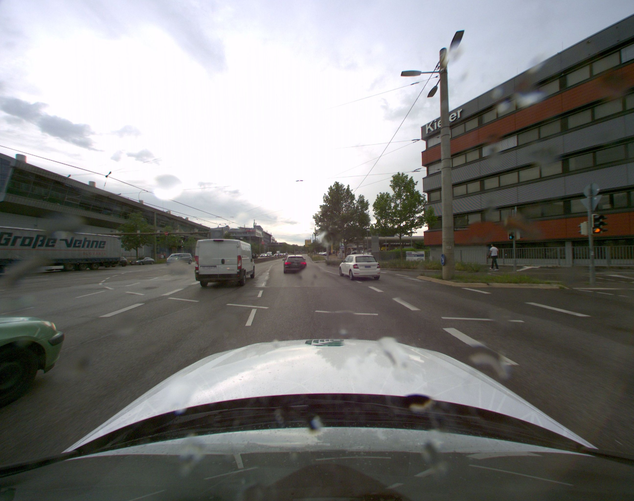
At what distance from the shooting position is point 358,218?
32754mm

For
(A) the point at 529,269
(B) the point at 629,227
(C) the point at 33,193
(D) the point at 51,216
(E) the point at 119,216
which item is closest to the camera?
(A) the point at 529,269

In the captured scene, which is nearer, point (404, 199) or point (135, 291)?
point (135, 291)

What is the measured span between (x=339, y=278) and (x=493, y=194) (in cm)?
2472

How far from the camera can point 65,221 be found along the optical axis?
48507 mm

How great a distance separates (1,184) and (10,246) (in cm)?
2784

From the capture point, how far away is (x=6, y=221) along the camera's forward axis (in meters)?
38.9

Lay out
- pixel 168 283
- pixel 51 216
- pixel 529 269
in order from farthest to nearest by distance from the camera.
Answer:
pixel 51 216 > pixel 529 269 > pixel 168 283

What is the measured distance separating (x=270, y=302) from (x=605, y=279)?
16.4 m

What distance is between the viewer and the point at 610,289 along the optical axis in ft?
31.2

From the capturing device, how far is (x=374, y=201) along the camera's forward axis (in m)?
21.9

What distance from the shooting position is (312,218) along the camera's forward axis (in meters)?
31.9

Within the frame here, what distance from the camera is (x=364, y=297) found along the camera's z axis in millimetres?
7995

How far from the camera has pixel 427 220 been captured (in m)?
20.7

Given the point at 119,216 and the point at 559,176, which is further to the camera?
the point at 119,216

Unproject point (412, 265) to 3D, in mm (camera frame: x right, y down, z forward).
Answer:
(7709, 1387, 20006)

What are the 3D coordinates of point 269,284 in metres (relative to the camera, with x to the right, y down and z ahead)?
(-2.63, 1.75, 11.97)

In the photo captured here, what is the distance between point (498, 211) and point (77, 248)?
46998 millimetres

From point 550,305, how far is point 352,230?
24.6m

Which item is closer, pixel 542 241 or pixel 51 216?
pixel 542 241

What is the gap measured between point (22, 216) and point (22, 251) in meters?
33.2

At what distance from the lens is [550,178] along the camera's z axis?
23.3m

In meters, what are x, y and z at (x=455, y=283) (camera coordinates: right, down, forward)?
(6.00, 1.52, 10.64)
